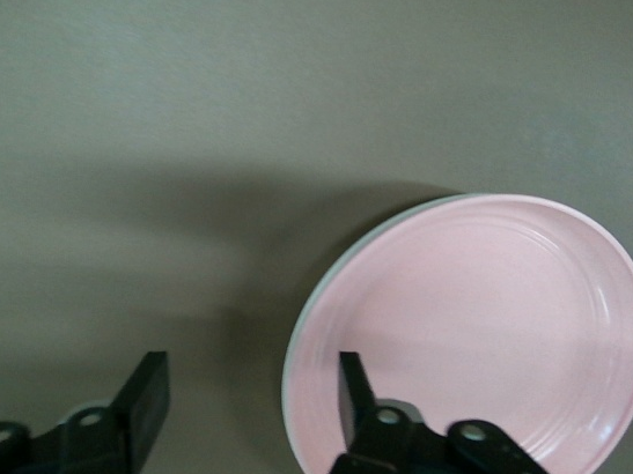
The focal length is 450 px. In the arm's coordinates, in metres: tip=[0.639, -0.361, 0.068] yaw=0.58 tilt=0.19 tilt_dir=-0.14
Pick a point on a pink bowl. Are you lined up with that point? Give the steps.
Pink bowl: pixel (491, 308)
Spot straight below the gripper: (240, 294)
Error right in the picture ~ 0.134 m
Error up in the picture ~ -0.013 m
Picture right, in the arm's axes = (cos(yaw), sin(yaw)) = (cos(0.58), sin(0.58)) = (0.836, 0.548)
Picture up, in the arm's axes = (-sin(yaw), cos(yaw)) = (-0.548, 0.836)
Move = error right * picture right + error up * picture up = 0.134 * (0.836, 0.548) + (-0.013) * (-0.548, 0.836) = (0.119, 0.063) m
New position = tip + move = (0.639, -0.361) + (0.119, 0.063) = (0.758, -0.298) m
Length of the move = sqrt(0.119**2 + 0.063**2) = 0.135 m
Lined up (within 0.02 m)? 0.135 >= 0.02, so no
